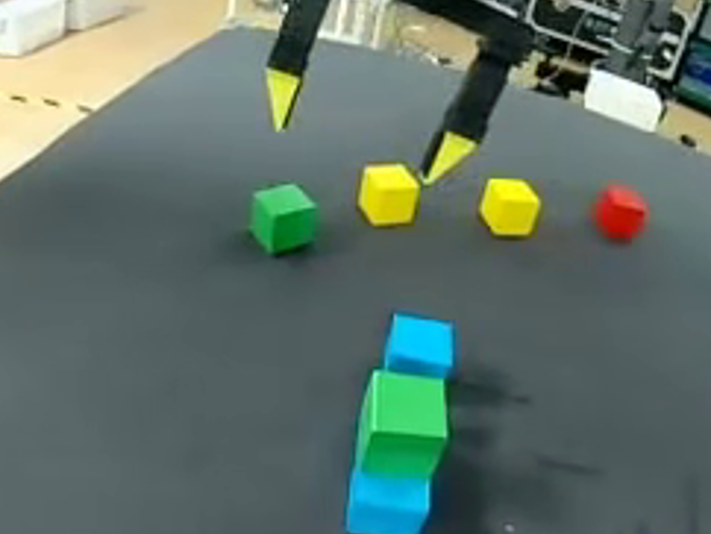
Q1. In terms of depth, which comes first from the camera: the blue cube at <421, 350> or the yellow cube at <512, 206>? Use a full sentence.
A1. The blue cube at <421, 350> and the yellow cube at <512, 206> differ in depth, and the closer of them is the blue cube.

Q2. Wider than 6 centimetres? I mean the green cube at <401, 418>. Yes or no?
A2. no

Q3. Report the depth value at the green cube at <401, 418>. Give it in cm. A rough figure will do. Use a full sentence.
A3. The estimated depth of the green cube at <401, 418> from the camera is 23 centimetres.

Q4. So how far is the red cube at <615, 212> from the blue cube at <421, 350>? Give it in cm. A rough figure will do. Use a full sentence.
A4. Measured in 3D, the distance from the red cube at <615, 212> to the blue cube at <421, 350> is 25 centimetres.

